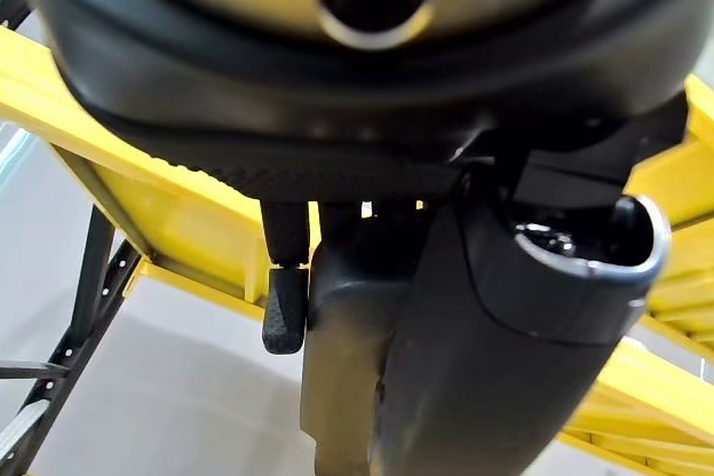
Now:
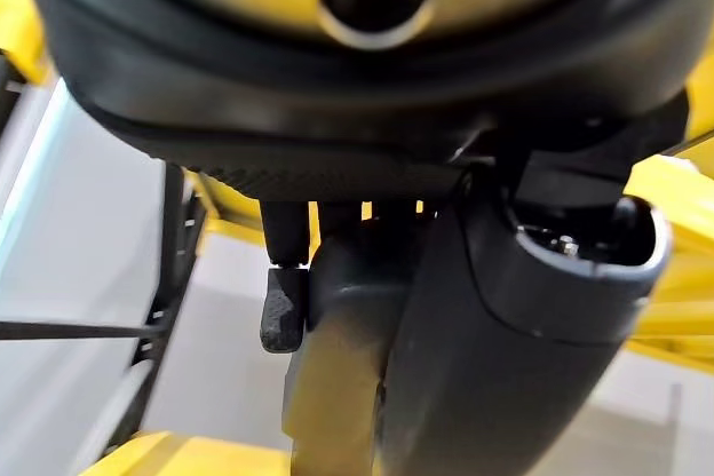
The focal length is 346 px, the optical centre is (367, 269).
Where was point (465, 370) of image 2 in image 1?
on the gripper
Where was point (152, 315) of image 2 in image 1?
[61, 353]
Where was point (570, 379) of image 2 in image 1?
on the gripper
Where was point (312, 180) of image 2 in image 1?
on the gripper
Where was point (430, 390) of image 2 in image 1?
on the gripper
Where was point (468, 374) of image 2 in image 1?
on the gripper
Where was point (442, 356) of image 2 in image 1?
on the gripper
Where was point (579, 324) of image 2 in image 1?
on the gripper
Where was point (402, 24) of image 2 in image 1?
on the gripper
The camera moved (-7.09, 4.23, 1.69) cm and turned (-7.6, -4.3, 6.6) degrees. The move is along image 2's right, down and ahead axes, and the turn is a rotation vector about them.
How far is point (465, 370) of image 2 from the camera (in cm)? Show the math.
In image 1: it moves with the camera, so can't triangulate
Depth ≈ 7.0 cm
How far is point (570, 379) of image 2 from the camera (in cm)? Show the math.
In image 1: it moves with the camera, so can't triangulate
Depth ≈ 6.5 cm
